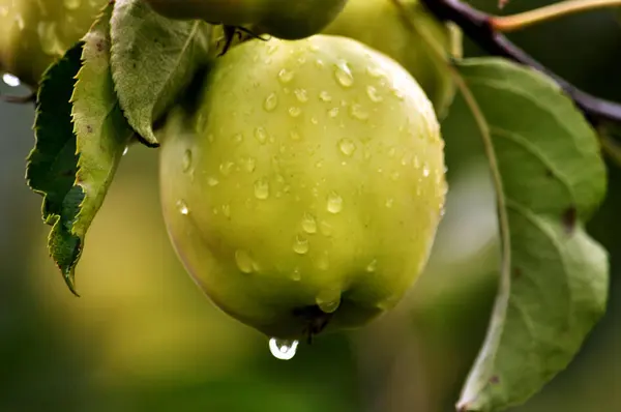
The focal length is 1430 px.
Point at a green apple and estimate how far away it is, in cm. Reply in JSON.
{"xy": [303, 184], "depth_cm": 33.1}
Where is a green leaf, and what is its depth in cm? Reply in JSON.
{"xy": [57, 158], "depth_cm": 32.3}
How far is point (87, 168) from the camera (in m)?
0.304
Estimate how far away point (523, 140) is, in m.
0.417
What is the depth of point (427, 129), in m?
0.351
